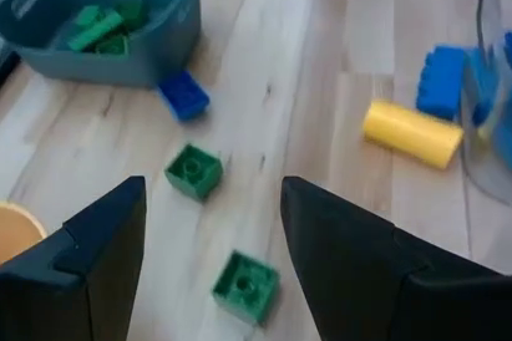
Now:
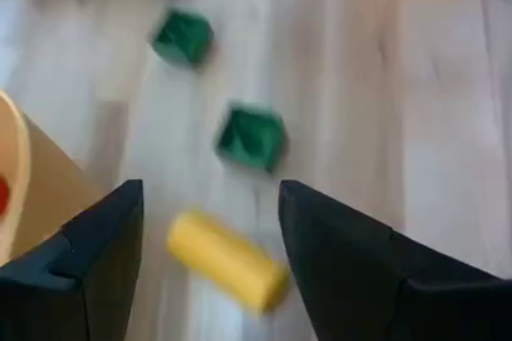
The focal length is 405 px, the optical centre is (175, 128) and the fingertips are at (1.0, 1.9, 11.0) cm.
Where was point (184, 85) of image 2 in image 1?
[190, 216]
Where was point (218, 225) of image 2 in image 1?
out of view
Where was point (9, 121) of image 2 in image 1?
[24, 234]
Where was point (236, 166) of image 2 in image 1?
[229, 313]
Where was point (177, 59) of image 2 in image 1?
[187, 191]
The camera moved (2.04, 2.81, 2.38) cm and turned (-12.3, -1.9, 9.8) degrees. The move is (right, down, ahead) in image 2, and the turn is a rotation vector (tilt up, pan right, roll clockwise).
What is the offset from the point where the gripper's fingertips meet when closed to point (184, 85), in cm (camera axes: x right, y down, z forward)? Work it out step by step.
Same point in image 1: (190, 216)
Lens distortion: small
With the camera's turn undone = (190, 216) rotated by (12.3, 1.9, -9.8) degrees = (210, 123)
Disparity in y = 123 - 85 = 38 px
Pixels from centre = 123 - 128 = -5 px
Depth = (focal length × move down - pixels from centre × move ahead) / disparity = (405 × 2.81 - (-5) × 2.38) / 38 = (1138.05 - (-11.9)) / 38 = 1149.95 / 38 = 30.3 cm
Right of the camera = (x - centre x) × depth / focal length = (184 - 175) × 30.3 / 405 = 0.7 cm
Down from the camera = (y - centre y) × depth / focal length = (85 - 128) × 30.3 / 405 = -3.2 cm
Offset = (right, down, depth) - fingertips = (0.7, -3.2, 30.3) - (1.0, 1.9, 11.0) = (-0.3, -5.1, 19.3) cm
Would closing now pinch that exact spot? no
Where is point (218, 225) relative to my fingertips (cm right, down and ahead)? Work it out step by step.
Same point in image 1: out of view, so can't triangulate
Estimated depth ≈ 22.0 cm
Right of the camera = (x - centre x) × depth / focal length = (218 - 175) × 22.0 / 405 = 2.3 cm
Down from the camera = (y - centre y) × depth / focal length = (225 - 128) × 22.0 / 405 = 5.3 cm
Offset = (right, down, depth) - fingertips = (2.3, 5.3, 22.0) - (1.0, 1.9, 11.0) = (1.3, 3.4, 11.0) cm
Would closing now pinch that exact spot? no
